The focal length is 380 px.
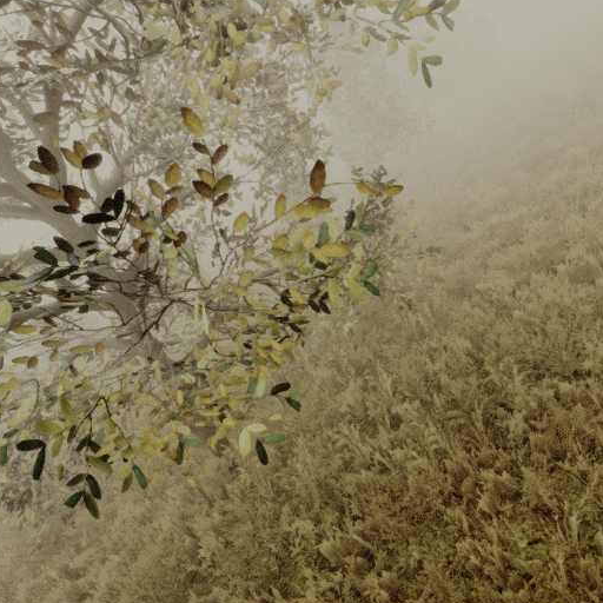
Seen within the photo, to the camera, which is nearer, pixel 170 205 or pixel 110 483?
pixel 170 205

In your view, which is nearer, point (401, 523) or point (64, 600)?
point (401, 523)

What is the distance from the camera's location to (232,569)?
12.4ft

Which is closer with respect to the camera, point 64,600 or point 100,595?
point 100,595

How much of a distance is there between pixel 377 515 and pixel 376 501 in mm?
118

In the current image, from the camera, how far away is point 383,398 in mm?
5076

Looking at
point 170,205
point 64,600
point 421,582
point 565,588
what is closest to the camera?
point 170,205

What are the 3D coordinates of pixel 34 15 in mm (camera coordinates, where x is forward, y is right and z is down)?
(2415, -1653, -1766)

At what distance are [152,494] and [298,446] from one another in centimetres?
279

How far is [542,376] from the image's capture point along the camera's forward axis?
174 inches

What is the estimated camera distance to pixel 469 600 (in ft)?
9.71

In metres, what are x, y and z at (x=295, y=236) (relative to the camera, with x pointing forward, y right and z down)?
(1.70, -0.03, -0.29)

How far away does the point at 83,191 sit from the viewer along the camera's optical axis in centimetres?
145

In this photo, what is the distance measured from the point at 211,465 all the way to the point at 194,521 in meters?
0.70

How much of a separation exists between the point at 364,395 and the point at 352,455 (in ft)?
3.42

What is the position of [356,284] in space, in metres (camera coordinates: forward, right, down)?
(1.71, 0.25, -0.07)

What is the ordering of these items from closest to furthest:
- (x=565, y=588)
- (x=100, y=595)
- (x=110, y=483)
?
(x=565, y=588) → (x=100, y=595) → (x=110, y=483)

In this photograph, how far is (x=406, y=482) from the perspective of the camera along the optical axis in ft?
12.2

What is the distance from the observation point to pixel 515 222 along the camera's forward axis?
23.2ft

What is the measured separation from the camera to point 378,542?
144 inches

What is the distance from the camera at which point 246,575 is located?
3865 millimetres

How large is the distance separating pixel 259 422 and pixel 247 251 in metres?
4.52
